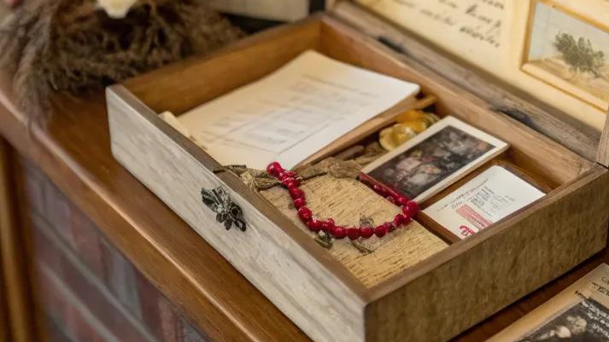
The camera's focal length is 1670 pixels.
Let me know the depth of the paper document near column 293, row 110. Tell me briefly. Answer: That's 105.2 cm.
how far is the paper document near column 293, row 110 from the wooden keepsake box near column 473, row 17 in real life
Tell me briefly. Answer: Best guess: 12.8 cm.
